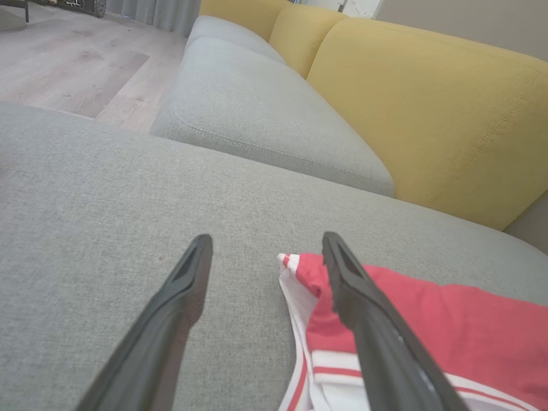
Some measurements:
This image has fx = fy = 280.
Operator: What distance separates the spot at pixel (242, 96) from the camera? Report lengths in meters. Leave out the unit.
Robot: 0.646
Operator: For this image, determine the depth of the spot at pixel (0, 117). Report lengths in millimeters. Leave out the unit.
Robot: 273
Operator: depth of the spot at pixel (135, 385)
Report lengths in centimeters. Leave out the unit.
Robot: 5.1
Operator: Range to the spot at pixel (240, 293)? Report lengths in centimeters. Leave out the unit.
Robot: 19.1
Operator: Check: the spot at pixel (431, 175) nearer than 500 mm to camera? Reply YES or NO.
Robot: NO
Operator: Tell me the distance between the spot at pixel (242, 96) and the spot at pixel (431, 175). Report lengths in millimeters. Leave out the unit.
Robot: 473
